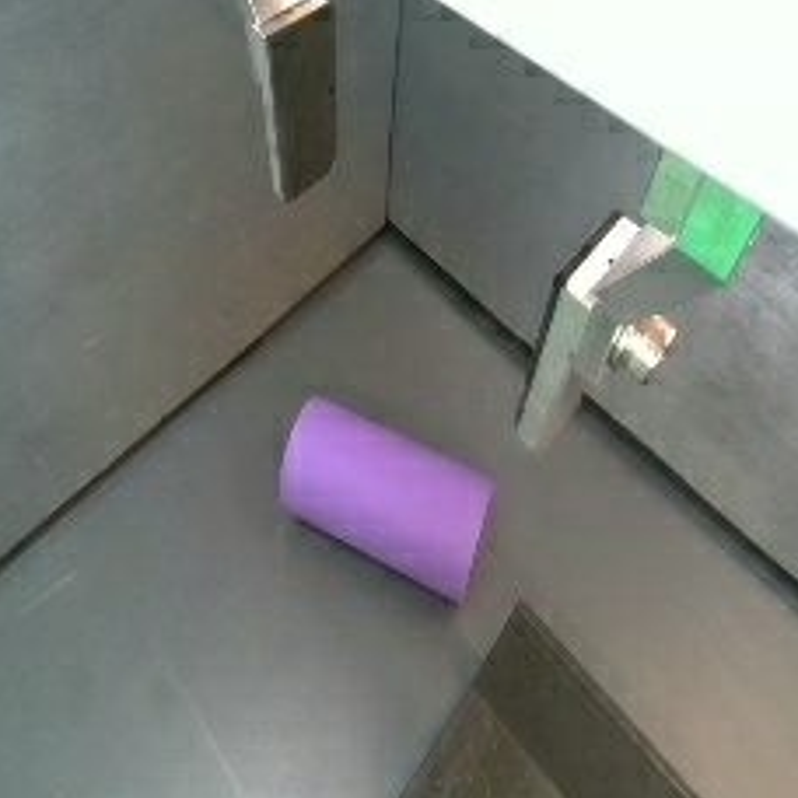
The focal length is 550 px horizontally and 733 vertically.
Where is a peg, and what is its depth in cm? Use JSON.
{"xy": [386, 502], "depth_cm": 26.4}
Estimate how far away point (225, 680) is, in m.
0.27
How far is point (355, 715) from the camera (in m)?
0.26
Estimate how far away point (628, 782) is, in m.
0.23
